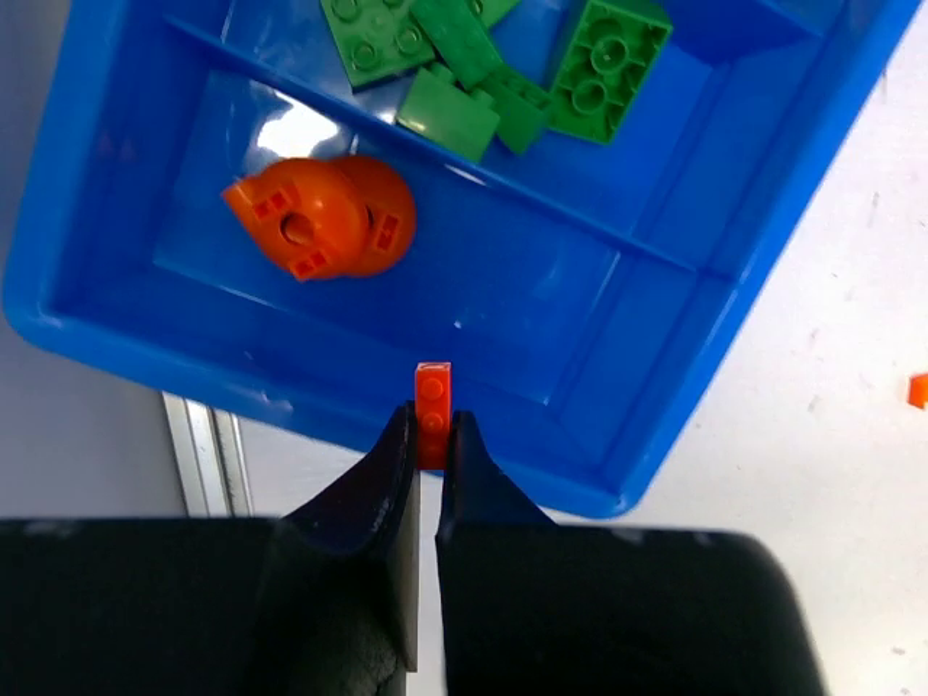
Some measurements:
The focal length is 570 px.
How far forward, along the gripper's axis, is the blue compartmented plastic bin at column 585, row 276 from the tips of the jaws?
4.2 inches
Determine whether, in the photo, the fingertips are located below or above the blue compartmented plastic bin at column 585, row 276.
Below
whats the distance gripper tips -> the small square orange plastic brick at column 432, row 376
0.9 inches
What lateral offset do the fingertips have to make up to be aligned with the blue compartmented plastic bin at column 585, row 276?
Right by 2.3 inches
